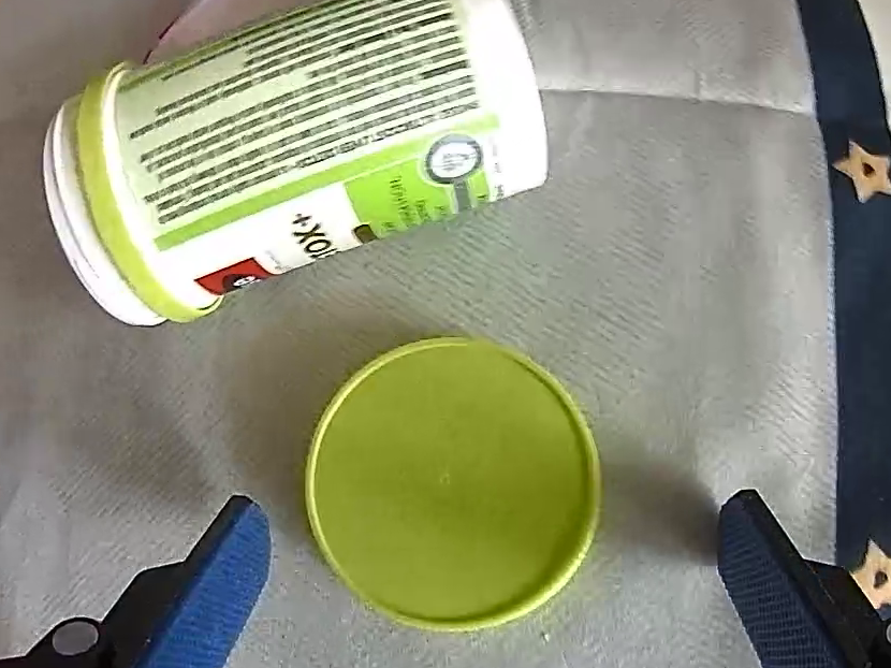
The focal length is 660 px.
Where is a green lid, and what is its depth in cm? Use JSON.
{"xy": [454, 482], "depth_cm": 11.7}
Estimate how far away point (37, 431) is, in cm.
14.0
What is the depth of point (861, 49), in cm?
14.5
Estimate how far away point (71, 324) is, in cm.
14.8
